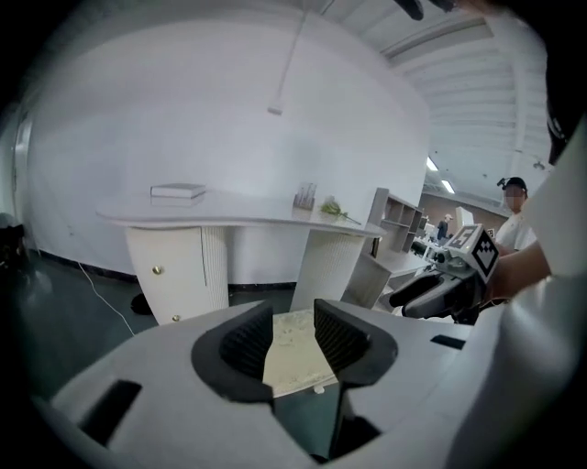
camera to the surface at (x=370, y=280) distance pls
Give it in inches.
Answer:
It's about 46.3 in away.
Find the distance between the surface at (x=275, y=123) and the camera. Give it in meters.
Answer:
Around 0.721 m.
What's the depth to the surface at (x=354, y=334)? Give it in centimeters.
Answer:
That's 6.4 cm.
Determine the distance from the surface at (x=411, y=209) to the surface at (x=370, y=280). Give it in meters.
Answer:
About 0.983 m, straight-line.
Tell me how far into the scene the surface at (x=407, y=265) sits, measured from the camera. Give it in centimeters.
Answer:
Looks like 120.2 cm.
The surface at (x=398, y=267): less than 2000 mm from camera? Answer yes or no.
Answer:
Yes
